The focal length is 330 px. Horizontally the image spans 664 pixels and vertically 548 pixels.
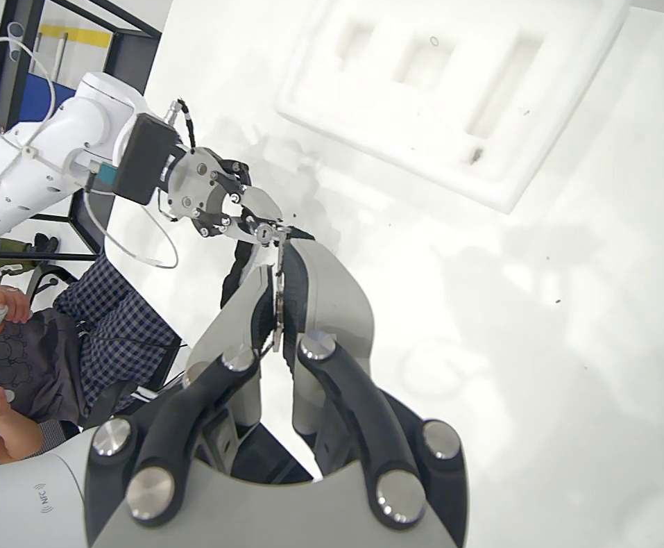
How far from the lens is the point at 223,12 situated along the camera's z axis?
1.680ft

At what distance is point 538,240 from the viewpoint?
32.3cm

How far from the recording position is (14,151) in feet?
0.95

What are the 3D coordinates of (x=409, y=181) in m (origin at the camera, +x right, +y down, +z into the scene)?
(0.082, -0.102, 0.378)

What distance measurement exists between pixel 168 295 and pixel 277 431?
1.040 ft

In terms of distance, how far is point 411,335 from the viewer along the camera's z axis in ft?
1.24

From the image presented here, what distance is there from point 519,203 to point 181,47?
2.060 feet

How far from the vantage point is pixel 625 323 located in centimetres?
29.4

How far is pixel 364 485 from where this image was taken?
6.3cm

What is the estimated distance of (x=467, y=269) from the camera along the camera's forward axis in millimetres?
352

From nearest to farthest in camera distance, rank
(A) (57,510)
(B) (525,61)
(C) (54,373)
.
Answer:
(B) (525,61), (A) (57,510), (C) (54,373)

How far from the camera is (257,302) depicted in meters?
0.11

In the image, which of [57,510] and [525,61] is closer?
[525,61]

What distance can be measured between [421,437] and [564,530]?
364 millimetres

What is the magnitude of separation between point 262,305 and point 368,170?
327 mm

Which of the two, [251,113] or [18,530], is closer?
[18,530]

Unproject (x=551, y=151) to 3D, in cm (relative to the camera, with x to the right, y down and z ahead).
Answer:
(20.0, -11.2, 31.8)

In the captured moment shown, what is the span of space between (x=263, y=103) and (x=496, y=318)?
1.372 ft

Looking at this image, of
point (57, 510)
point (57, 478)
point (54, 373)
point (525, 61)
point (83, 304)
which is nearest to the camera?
point (525, 61)

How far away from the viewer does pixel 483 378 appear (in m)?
0.34

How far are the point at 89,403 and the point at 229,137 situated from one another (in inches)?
29.78

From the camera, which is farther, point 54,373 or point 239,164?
point 54,373

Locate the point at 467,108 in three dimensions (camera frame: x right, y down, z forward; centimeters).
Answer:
(12.5, -15.5, 32.0)
